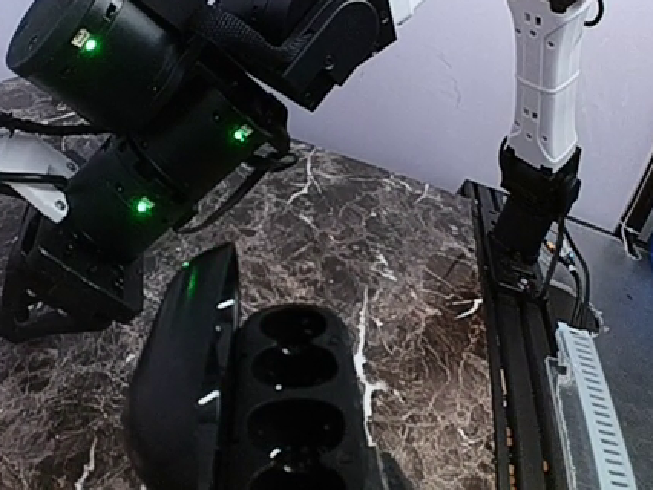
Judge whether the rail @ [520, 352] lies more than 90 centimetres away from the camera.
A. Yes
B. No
B.
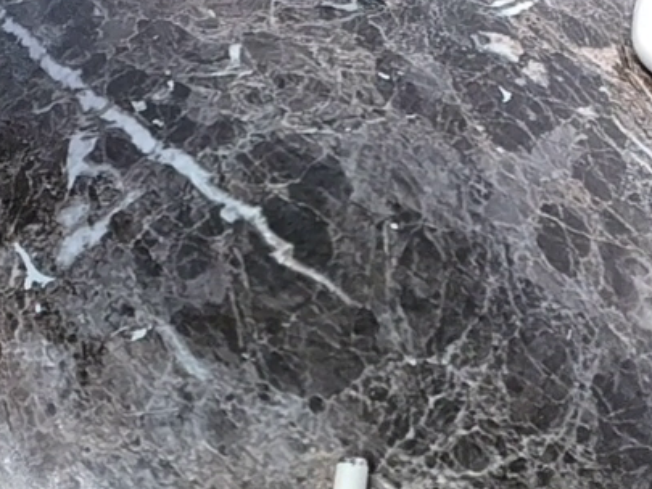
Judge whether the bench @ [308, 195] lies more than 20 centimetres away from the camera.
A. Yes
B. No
B.
